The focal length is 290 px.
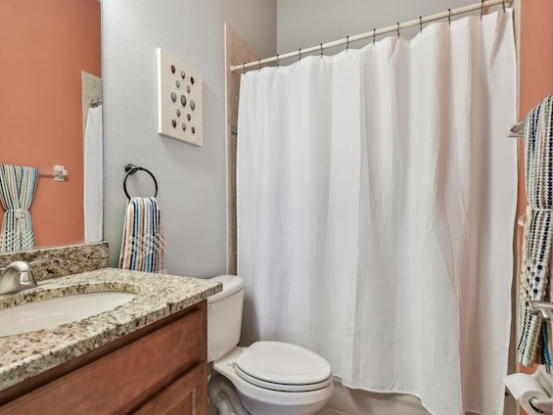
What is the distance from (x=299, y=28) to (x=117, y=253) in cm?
219

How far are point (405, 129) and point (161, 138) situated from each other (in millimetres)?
1131

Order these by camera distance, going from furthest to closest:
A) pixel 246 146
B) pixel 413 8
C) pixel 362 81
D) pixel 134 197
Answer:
pixel 413 8 > pixel 246 146 > pixel 362 81 > pixel 134 197

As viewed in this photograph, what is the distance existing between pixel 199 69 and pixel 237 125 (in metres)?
0.41

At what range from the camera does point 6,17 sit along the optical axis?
777 mm

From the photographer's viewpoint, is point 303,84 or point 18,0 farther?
point 303,84

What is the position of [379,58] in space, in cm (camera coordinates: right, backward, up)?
(50, -143, 72)

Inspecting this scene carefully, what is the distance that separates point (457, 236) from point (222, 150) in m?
1.27

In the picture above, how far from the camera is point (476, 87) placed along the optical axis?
1.34m

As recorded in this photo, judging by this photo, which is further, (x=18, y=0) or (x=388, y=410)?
(x=388, y=410)

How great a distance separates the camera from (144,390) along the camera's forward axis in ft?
1.96

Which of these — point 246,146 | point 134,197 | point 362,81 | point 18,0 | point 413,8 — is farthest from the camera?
point 413,8

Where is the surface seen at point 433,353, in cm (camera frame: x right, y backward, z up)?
(70, -132, -65)

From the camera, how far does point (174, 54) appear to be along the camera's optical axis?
1347mm

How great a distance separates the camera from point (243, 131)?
1.73 meters

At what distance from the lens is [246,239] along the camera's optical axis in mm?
1707

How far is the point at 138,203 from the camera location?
1055 millimetres

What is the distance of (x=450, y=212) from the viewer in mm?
1329

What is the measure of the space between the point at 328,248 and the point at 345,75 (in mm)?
894

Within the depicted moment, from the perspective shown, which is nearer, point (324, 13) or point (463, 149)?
point (463, 149)

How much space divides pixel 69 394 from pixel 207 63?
5.08 feet

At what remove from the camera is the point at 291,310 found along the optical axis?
1635 millimetres

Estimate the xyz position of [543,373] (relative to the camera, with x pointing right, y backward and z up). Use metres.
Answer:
(0.75, -0.84, -0.47)
